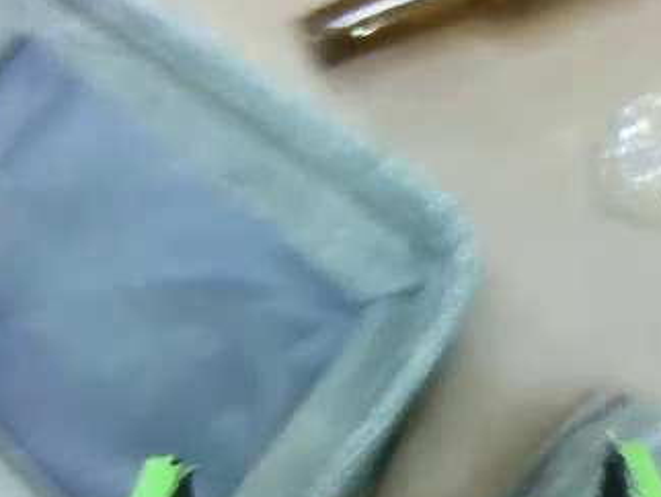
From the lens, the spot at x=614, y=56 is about 32 cm away.
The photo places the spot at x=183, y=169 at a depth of 33 cm.
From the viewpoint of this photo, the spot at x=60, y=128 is 33 cm away.
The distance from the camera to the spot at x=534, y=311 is 31 cm.
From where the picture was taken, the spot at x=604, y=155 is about 32 cm away.
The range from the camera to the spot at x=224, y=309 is 32 cm.
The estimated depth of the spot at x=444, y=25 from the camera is 31 cm.
